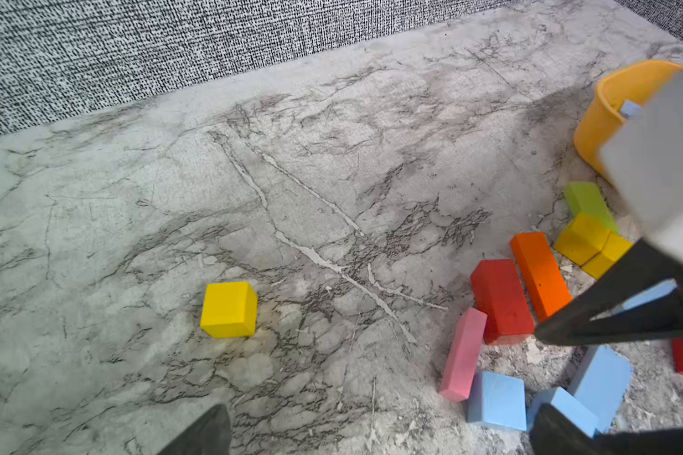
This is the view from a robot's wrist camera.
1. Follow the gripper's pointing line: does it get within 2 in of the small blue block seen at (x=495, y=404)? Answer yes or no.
No.
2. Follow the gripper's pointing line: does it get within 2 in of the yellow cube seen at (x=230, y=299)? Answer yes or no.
No.
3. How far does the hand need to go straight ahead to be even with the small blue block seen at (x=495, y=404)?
Around 7.0 cm.
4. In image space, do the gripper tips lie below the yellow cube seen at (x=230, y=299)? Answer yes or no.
Yes.
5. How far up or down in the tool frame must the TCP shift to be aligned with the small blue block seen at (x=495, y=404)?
Down: 8.7 cm.
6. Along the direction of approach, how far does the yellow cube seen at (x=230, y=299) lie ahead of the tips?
Around 11.4 cm.
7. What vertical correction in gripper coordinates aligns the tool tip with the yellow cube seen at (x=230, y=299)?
Down: 4.2 cm.
